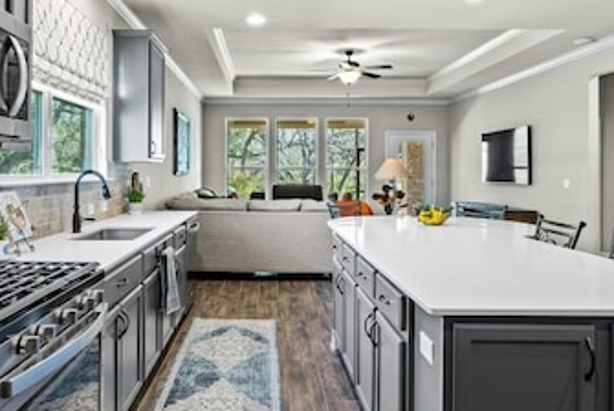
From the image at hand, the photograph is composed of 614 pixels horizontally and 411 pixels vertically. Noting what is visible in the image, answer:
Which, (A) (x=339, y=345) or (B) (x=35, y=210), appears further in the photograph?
(A) (x=339, y=345)

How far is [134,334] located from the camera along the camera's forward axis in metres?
2.84

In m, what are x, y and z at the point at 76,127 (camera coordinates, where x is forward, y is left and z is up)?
(3.86, 1.57, 0.53)

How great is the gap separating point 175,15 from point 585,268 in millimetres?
3873

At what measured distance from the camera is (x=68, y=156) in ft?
12.2

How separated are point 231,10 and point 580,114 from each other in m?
4.26

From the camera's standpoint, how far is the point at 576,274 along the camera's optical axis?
2246 mm

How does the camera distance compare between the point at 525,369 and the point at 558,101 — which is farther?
the point at 558,101

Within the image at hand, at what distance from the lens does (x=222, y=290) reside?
5.94 meters

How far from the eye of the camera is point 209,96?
34.3 ft

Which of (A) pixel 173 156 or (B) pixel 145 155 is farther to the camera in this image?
(A) pixel 173 156

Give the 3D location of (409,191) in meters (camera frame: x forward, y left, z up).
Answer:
(11.25, -1.90, 0.28)

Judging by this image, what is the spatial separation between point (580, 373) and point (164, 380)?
2.33 meters

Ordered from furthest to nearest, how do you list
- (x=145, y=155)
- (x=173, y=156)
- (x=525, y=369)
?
(x=173, y=156), (x=145, y=155), (x=525, y=369)

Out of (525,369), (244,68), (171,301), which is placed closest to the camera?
(525,369)

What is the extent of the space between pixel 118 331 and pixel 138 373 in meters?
0.53

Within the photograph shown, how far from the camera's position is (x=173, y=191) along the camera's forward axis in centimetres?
763

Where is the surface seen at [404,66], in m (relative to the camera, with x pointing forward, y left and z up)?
(9.12, -1.48, 2.15)

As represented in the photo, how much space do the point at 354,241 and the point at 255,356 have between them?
126 centimetres

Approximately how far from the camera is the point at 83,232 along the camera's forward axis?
340 centimetres

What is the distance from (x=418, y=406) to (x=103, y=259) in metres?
1.34

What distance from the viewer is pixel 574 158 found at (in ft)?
23.1

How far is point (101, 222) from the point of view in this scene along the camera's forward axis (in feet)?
12.9
